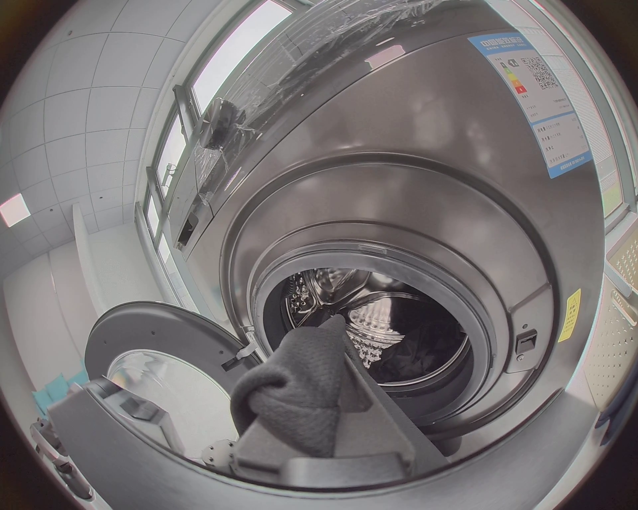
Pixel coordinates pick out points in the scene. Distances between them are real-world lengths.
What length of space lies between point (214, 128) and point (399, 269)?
0.709ft

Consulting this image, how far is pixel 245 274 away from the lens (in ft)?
0.75

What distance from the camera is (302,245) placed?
0.16 meters

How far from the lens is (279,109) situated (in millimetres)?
114

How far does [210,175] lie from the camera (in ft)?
0.57

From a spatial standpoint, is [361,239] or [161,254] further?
[161,254]

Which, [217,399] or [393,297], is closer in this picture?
[217,399]

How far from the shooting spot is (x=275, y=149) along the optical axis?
0.429 feet

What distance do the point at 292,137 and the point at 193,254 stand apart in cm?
28.3

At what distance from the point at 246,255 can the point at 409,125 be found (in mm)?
215

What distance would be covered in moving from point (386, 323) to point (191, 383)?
0.50 m

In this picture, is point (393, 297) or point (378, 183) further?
point (393, 297)

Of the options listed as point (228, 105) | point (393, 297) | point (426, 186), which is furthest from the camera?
point (393, 297)

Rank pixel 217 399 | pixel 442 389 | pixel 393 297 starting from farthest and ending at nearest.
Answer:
pixel 393 297
pixel 217 399
pixel 442 389

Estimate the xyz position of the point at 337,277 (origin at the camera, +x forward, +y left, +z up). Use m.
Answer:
(0.513, -0.056, -0.070)

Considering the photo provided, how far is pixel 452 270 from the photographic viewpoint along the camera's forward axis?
10.7cm

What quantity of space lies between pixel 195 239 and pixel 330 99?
0.931ft

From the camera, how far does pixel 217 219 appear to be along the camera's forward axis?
202mm

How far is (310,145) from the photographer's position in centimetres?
11.8

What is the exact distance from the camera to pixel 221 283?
0.26 m

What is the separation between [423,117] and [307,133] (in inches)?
3.23

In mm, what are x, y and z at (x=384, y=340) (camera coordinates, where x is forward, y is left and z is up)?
(470, -199, -263)

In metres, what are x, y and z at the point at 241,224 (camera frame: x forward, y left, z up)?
(0.192, 0.092, 0.035)
